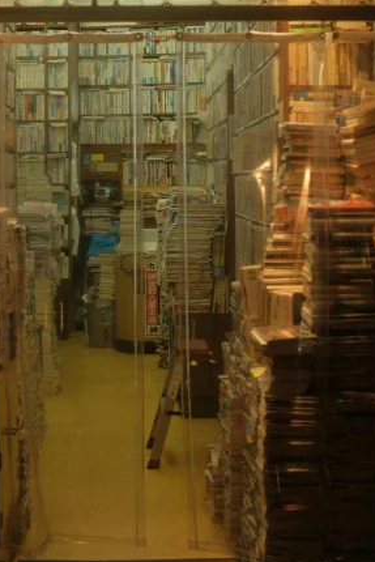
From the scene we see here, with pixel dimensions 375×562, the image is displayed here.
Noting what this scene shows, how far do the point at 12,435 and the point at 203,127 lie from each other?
20.5 feet

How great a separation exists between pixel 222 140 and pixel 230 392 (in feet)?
11.4

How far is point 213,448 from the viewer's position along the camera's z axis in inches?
182

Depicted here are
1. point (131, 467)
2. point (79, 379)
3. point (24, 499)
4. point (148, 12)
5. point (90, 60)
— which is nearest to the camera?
point (148, 12)

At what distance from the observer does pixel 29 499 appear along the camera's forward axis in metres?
3.90

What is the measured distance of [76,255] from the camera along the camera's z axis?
928cm

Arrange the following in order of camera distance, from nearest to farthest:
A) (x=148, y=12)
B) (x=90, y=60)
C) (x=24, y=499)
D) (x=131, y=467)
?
(x=148, y=12)
(x=24, y=499)
(x=131, y=467)
(x=90, y=60)

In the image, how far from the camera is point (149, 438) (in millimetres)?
5279

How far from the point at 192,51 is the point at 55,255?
10.9 feet

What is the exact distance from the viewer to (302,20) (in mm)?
3132

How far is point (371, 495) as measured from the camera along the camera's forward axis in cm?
317

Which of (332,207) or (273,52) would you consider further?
(273,52)

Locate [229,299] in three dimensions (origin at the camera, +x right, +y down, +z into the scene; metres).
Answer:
(0.32, 0.14, 6.19)

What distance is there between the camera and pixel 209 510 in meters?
4.31

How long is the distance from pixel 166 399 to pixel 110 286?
12.0 ft

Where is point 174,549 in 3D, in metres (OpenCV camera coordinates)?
(-0.07, 1.28, 3.94)

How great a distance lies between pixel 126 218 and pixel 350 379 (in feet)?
17.1

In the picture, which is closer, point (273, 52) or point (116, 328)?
point (273, 52)

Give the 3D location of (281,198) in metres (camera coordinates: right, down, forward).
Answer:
(0.41, -0.36, 3.48)

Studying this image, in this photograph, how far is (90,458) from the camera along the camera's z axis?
516 centimetres

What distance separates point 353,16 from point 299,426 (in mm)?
1623

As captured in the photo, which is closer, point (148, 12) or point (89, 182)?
point (148, 12)

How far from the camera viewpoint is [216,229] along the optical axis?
250 inches
